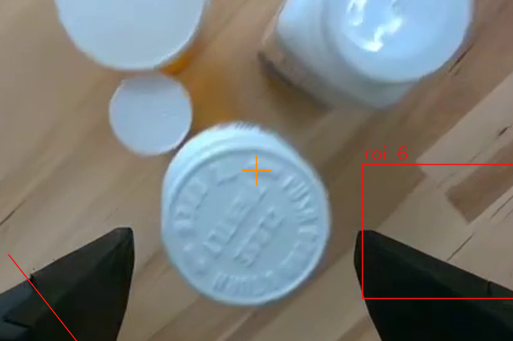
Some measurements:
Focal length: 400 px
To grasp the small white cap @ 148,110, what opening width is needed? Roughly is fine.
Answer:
3cm
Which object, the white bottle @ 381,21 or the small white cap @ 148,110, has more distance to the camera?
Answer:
the small white cap
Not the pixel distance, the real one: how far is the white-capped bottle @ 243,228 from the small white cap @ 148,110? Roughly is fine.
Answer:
6cm
